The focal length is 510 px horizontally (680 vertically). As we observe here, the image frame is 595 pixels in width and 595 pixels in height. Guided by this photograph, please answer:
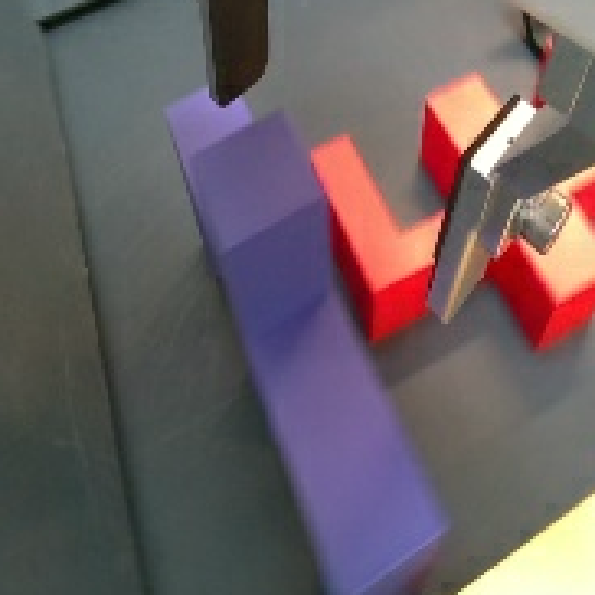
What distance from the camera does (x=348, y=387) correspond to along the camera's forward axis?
149mm

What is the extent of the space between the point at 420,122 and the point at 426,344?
0.109 m

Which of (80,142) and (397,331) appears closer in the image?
(397,331)

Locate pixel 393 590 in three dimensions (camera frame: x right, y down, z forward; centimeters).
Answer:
(2.8, 6.3, 14.8)

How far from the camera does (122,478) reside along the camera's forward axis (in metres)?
0.214

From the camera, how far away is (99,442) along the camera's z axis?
20.5 cm

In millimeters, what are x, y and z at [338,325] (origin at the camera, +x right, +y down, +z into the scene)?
(13, 6, 158)

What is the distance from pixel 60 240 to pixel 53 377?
6.6 centimetres

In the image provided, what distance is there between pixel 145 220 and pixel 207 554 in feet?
0.449

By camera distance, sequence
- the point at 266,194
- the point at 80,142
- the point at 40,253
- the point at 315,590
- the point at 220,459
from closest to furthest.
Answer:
the point at 266,194
the point at 315,590
the point at 220,459
the point at 40,253
the point at 80,142

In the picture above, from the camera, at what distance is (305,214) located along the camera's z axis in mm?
138

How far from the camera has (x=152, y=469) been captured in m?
0.215

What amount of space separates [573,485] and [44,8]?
38.4 cm

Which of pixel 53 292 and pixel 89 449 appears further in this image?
pixel 53 292

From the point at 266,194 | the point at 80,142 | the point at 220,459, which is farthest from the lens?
the point at 80,142

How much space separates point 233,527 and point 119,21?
0.281 m

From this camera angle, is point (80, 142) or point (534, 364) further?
point (80, 142)

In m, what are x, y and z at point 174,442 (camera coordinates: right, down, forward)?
(-0.052, 0.046, 0.219)

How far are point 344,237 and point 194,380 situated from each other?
0.270ft

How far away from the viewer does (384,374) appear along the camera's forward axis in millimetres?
224

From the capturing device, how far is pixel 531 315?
0.217 m

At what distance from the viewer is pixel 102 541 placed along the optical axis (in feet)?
0.604

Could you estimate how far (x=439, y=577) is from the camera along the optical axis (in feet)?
0.618
